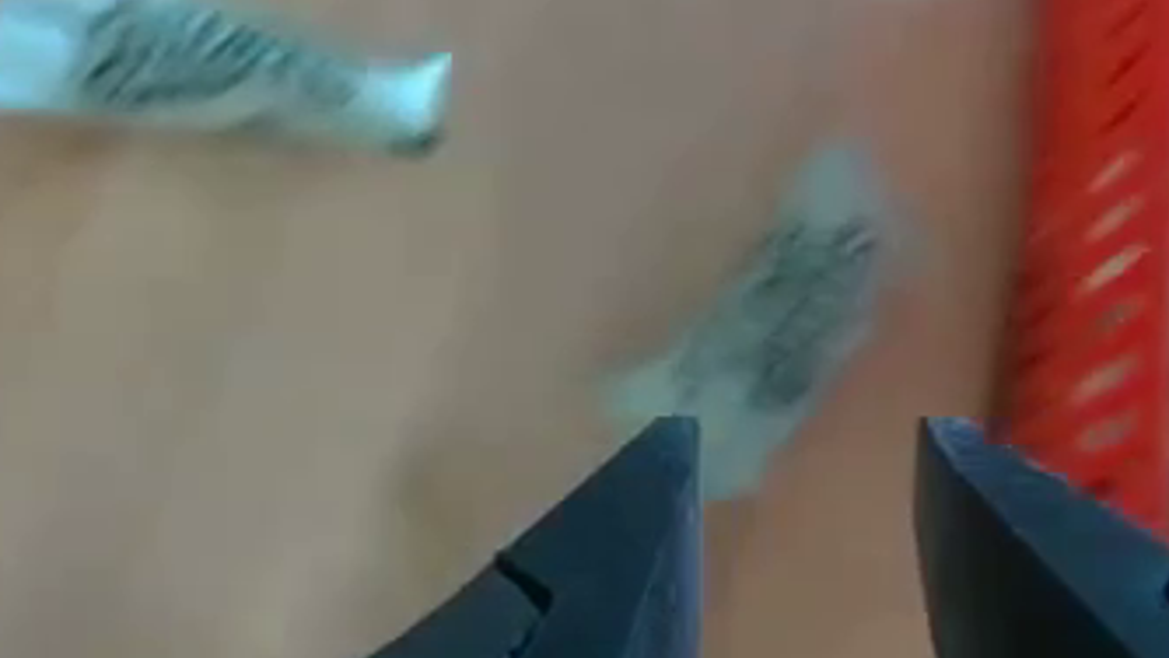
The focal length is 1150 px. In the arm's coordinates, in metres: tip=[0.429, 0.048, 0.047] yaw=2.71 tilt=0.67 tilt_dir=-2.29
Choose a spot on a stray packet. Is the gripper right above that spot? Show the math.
Stray packet: at (761, 327)
Spot straight below the gripper: (717, 523)
Error right in the picture ≈ 0.004 m
Error up in the picture ≈ 0.026 m
Picture right, in the arm's axes = (cos(yaw), sin(yaw)) = (cos(2.71), sin(2.71)) = (-0.908, 0.418)
Picture up, in the arm's axes = (-sin(yaw), cos(yaw)) = (-0.418, -0.908)
Move = error right × picture right + error up × picture up = 0.004 × (-0.908, 0.418) + 0.026 × (-0.418, -0.908) = (-0.014, -0.022) m
New position = tip + move = (0.429, 0.048) + (-0.014, -0.022) = (0.415, 0.026) m
Distance to move = √((-0.014)² + (-0.022)²) = 0.026 m
Lined up (within 0.02 m)? 0.026 ≥ 0.02, so no
